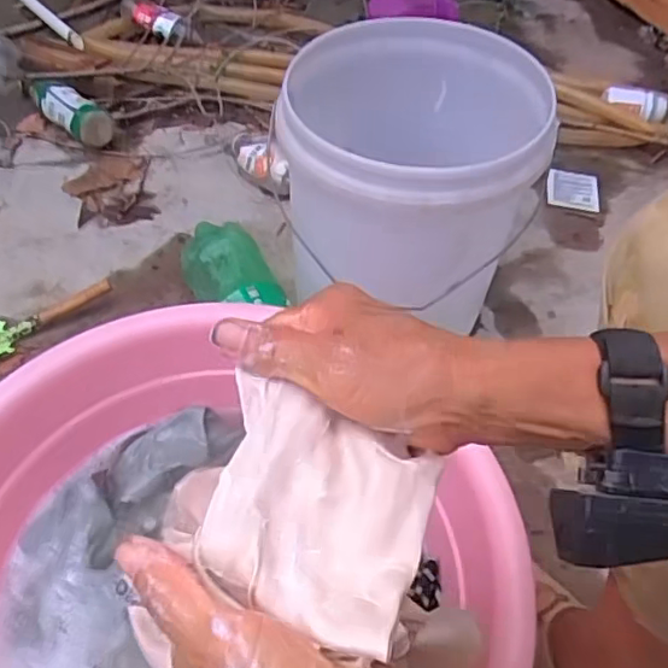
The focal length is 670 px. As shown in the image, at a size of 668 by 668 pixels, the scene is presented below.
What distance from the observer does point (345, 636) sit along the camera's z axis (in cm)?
25.6

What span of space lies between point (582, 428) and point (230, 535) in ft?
0.507

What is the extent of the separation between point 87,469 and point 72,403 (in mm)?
85

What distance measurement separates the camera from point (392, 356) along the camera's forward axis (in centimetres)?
29.4

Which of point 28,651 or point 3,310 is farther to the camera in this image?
point 3,310

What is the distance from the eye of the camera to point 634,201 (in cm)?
108.7

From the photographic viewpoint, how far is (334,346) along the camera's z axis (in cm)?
30.0

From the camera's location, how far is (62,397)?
1.991 ft

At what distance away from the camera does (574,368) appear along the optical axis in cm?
29.1

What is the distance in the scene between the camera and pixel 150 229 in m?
1.004

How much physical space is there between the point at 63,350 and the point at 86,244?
410 millimetres

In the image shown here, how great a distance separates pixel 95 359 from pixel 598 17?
138.3 cm

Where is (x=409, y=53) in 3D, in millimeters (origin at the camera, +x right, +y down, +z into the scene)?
(88, -332, 799)

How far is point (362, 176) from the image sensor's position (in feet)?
2.027

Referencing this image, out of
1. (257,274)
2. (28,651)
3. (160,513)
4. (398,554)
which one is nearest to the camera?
(398,554)

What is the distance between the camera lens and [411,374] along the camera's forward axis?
29.2 centimetres

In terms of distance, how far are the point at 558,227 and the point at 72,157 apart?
2.571 feet

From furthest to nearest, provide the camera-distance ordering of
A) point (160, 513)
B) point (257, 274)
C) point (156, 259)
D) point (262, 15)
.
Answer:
point (262, 15) > point (156, 259) > point (257, 274) > point (160, 513)

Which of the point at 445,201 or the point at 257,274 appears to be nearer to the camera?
the point at 445,201

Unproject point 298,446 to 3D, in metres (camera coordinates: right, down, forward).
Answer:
(-0.016, 0.050, 0.300)

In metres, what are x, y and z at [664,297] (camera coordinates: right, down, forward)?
(0.171, -0.019, 0.360)

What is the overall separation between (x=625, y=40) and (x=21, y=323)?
1.299 m
